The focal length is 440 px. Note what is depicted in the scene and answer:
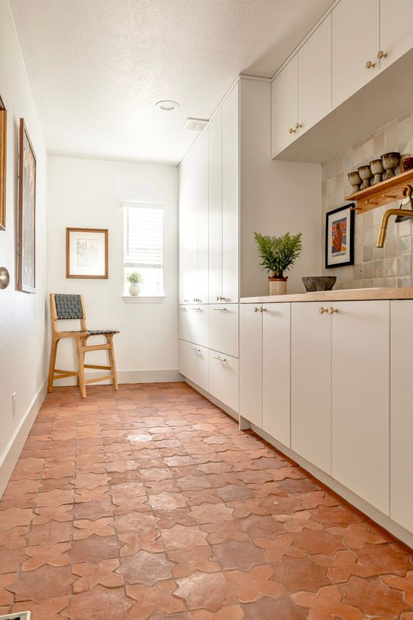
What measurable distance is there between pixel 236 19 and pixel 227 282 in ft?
5.29

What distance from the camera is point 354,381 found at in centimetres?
169

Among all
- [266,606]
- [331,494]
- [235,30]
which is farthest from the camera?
[235,30]

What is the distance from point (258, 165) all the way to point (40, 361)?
8.22 feet

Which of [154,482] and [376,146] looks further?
[376,146]

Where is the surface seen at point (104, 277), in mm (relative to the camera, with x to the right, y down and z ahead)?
(-1123, -362, 4828)

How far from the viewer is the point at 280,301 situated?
2365 millimetres

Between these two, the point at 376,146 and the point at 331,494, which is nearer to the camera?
the point at 331,494

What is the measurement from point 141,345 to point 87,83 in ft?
8.87

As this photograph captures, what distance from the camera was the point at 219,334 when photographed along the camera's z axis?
11.3 feet

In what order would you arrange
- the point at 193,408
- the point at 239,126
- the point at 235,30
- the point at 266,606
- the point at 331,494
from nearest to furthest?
the point at 266,606, the point at 331,494, the point at 235,30, the point at 239,126, the point at 193,408

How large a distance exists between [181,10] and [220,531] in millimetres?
2538

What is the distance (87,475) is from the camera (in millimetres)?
2154

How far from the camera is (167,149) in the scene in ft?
14.7

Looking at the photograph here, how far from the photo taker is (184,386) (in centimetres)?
466

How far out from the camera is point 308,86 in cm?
253

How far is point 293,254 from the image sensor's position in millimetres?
2801

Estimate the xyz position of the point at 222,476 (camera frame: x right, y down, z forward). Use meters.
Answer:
(0.08, 0.81, 2.12)

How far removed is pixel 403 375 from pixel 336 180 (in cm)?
191

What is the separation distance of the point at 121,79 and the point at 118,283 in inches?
90.4

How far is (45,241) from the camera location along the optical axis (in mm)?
4348

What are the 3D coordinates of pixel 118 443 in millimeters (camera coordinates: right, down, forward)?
(-531, 808, 2664)

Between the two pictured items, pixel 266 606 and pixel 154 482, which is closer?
pixel 266 606
